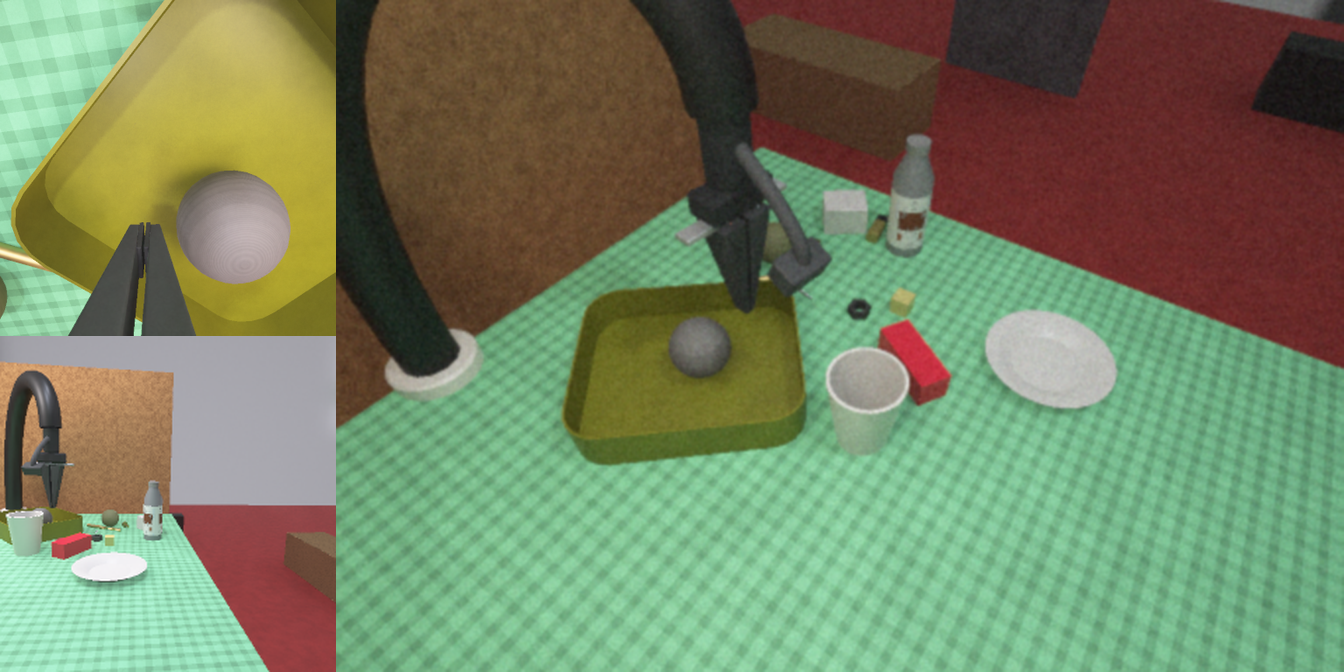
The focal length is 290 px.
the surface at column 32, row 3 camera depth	15.4 centimetres.
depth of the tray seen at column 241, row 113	18.0 centimetres.
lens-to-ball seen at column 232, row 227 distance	14.4 centimetres.
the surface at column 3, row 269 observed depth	23.7 centimetres.
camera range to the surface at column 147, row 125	18.2 centimetres.
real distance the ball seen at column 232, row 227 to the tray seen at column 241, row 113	7.4 centimetres.
